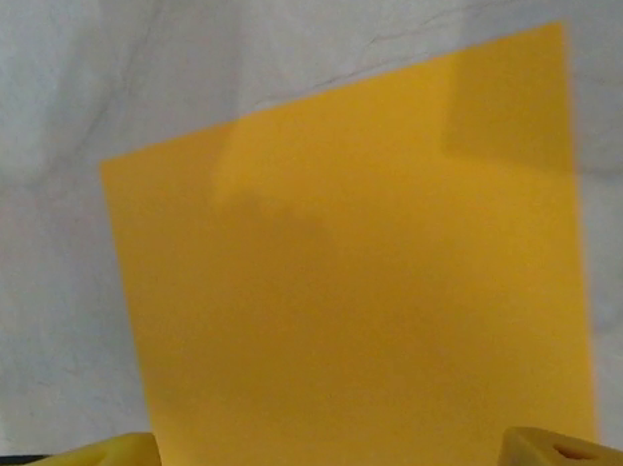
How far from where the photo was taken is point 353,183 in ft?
0.506

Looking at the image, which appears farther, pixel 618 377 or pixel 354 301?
pixel 354 301

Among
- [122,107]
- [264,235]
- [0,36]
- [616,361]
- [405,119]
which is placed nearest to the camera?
[616,361]

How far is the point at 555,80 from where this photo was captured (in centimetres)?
11.6

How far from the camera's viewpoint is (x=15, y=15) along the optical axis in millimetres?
268

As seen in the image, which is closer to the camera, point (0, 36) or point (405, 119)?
point (405, 119)

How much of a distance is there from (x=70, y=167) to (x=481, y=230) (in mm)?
205

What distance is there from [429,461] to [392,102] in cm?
10.4

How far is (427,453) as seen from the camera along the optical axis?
15.1 cm

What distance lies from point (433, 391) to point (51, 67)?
0.745 ft

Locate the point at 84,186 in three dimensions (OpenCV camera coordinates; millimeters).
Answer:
(-107, -22, 251)

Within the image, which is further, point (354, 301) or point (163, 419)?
point (163, 419)

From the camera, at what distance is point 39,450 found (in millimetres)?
345

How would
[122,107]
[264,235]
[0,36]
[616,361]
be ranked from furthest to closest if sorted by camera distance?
[0,36]
[122,107]
[264,235]
[616,361]

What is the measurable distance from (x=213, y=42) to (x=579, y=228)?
0.131 m

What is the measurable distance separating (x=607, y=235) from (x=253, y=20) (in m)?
0.121

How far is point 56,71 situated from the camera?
25.0 centimetres

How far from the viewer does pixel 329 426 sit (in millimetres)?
175

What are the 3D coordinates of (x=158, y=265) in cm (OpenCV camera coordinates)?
(-6.5, 1.4, 22.3)

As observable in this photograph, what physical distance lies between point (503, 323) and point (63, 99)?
221mm

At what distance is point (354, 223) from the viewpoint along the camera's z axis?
156 mm

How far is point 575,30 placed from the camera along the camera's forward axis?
0.113 meters

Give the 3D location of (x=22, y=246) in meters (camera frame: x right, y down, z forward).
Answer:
(-0.169, 0.008, 0.308)
